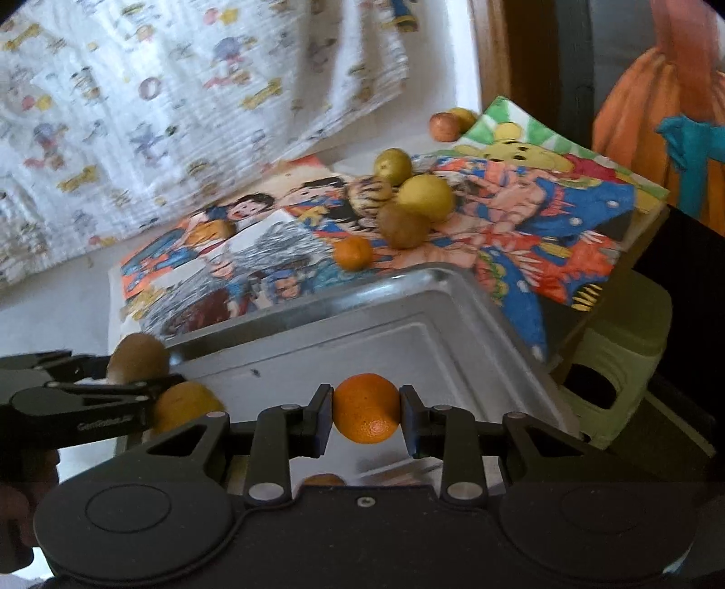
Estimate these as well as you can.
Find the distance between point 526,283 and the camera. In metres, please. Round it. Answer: I'd estimate 0.27 m.
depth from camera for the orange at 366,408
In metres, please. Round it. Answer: Estimated at 0.12 m.
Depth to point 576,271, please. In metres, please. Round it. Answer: I'd estimate 0.27 m.
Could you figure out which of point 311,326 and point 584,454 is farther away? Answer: point 311,326
